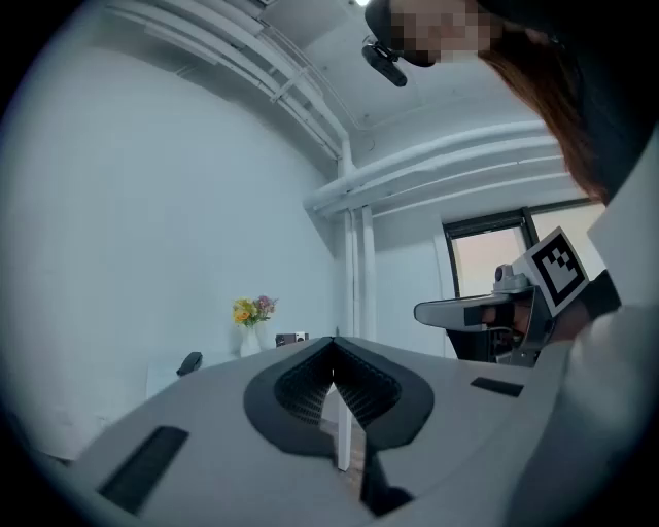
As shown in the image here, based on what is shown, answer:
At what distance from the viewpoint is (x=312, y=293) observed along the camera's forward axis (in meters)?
1.390

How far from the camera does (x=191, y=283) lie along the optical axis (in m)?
0.644

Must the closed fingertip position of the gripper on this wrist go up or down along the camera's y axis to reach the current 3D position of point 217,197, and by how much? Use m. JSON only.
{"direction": "up", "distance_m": 0.463}

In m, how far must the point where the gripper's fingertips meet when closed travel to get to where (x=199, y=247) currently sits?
0.949

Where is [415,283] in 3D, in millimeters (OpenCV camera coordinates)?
(729, 183, 1230)

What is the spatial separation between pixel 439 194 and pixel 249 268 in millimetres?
1708

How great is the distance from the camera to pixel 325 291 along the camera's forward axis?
5.067ft

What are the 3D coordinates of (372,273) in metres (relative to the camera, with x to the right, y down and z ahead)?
(0.340, 0.090, 1.242)

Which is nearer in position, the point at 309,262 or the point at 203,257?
the point at 203,257

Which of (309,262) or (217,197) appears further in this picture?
(309,262)

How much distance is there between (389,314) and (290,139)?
2.071 meters

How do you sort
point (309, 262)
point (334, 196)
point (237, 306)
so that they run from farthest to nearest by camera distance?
1. point (309, 262)
2. point (334, 196)
3. point (237, 306)

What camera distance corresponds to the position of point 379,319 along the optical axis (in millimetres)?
1350

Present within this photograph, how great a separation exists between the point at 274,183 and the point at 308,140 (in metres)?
1.049

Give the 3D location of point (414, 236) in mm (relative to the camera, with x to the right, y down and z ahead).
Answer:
(764, -239, 1304)

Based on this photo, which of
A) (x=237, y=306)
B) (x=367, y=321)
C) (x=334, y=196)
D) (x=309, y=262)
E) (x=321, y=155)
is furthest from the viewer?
(x=321, y=155)

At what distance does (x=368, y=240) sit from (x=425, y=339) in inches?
38.13

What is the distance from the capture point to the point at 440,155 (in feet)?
2.938

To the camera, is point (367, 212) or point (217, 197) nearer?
point (217, 197)

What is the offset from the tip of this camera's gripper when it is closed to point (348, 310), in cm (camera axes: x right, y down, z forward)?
(14.4, 35.5, 116.7)

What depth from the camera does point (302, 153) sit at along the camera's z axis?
154.6 cm

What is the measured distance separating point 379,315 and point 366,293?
320 mm

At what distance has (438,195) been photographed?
1.218m

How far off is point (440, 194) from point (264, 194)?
1.552 metres

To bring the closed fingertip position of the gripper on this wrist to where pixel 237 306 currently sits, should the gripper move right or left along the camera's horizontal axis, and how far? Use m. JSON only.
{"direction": "left", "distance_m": 0.451}

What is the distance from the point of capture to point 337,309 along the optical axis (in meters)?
1.629

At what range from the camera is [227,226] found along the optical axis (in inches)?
33.34
